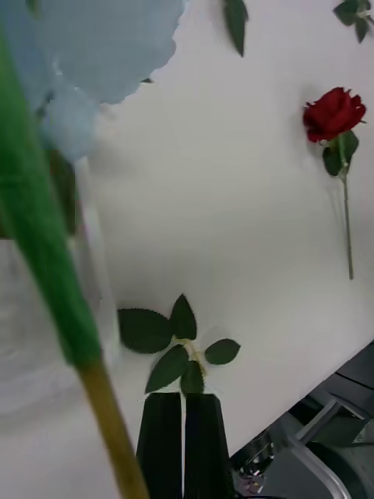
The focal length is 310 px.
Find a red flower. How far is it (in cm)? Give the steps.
Location: (335, 111)
Opposite edges: (322, 96), (342, 132)
Apparent size = √((342 − 322)² + (132 − 96)²) = 41 px
Real size ≈ 6.1 cm
Distance = focal length × real size ÷ apparent size = 310 × 6.1 ÷ 41 = 46.1 cm
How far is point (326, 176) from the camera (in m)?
0.52
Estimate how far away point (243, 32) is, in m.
0.43
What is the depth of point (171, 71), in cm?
36.4
